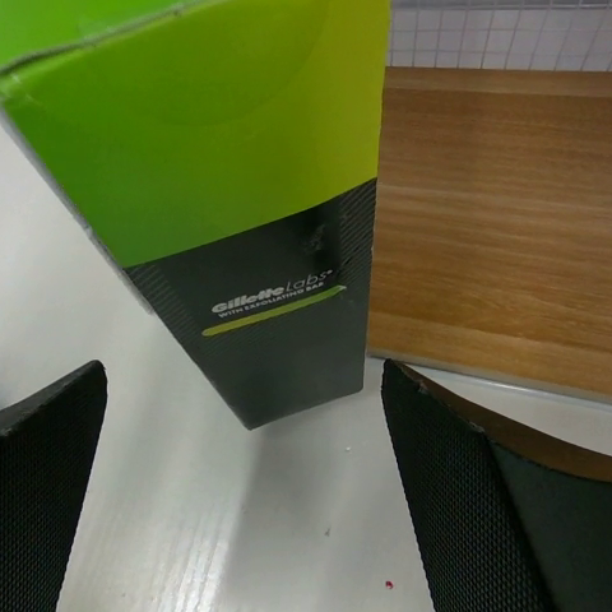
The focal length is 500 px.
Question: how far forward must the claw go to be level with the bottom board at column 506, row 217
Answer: Roughly 109 mm ahead of the tips.

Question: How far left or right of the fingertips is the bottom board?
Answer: I'd say 129 mm to the right.

